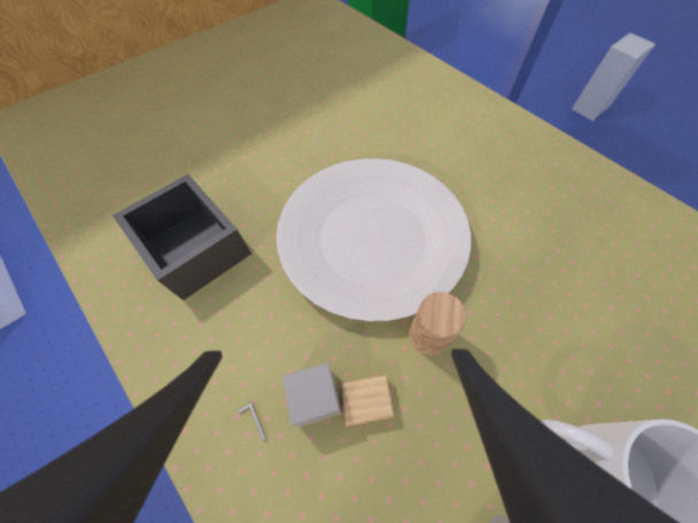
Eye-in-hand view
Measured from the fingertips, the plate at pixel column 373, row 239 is 25 centimetres away.
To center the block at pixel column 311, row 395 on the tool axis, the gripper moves 3 centimetres left and 11 centimetres down.
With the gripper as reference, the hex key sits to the left.
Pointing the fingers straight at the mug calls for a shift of 25 centimetres right and 16 centimetres down.
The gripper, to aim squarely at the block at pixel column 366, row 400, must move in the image down.
